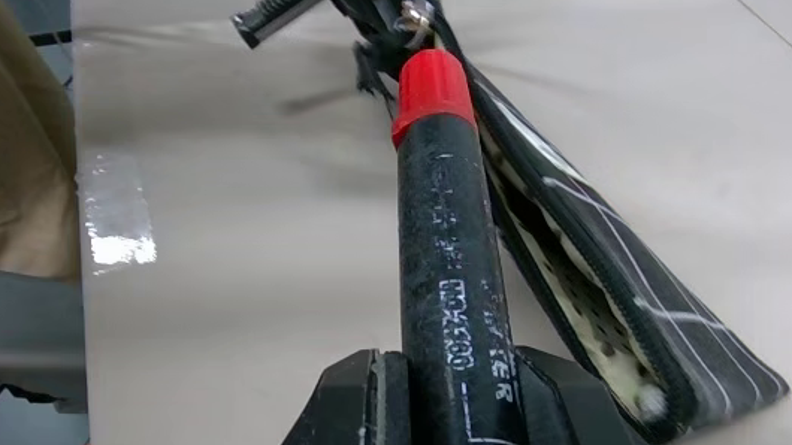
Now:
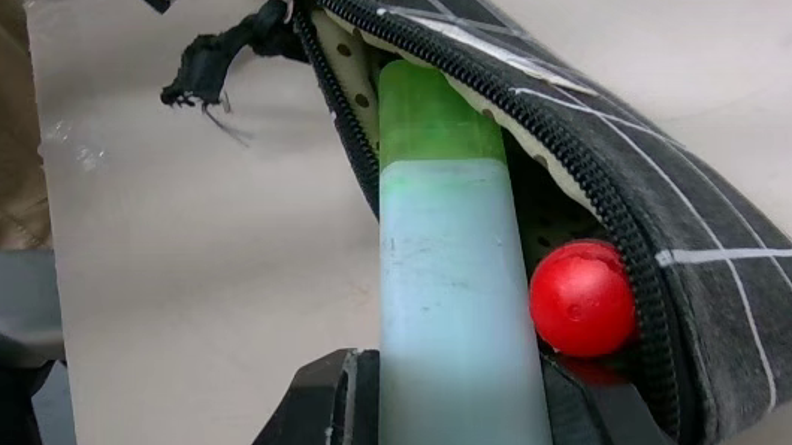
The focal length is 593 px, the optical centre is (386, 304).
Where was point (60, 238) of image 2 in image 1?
[91, 259]
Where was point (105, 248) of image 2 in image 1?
[136, 274]
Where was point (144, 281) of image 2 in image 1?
[174, 309]
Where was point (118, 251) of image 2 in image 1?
[150, 279]
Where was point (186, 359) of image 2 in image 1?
[212, 383]
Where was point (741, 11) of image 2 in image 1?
[690, 165]
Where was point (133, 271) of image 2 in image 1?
[164, 298]
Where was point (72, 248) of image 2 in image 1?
[103, 270]
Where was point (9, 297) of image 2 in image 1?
out of view
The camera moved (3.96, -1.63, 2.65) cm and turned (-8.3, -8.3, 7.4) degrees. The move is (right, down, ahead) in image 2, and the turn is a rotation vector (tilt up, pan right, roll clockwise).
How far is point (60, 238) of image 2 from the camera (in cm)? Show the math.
In image 1: (91, 259)
Lens distortion: small
Corrected for the turn = (91, 259) rotated by (8.3, 8.3, -7.4) degrees = (179, 208)
Parallax in x = 179 - 60 = 119 px
Pixels from centre = 179 - 386 = -207 px
Depth = (focal length * move right - pixels from centre * move ahead) / parallax = (593 * 3.96 - (-207) * 2.65) / 119 = (2348.28 - (-548.55)) / 119 = 2896.83 / 119 = 24.3 cm
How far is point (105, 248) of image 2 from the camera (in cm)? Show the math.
In image 1: (136, 274)
Lens distortion: small
Corrected for the turn = (136, 274) rotated by (8.3, 8.3, -7.4) degrees = (222, 217)
Parallax in x = 222 - 105 = 117 px
Pixels from centre = 222 - 386 = -164 px
Depth = (focal length * move right - pixels from centre * move ahead) / parallax = (593 * 3.96 - (-164) * 2.65) / 117 = (2348.28 - (-434.6)) / 117 = 2782.88 / 117 = 23.8 cm
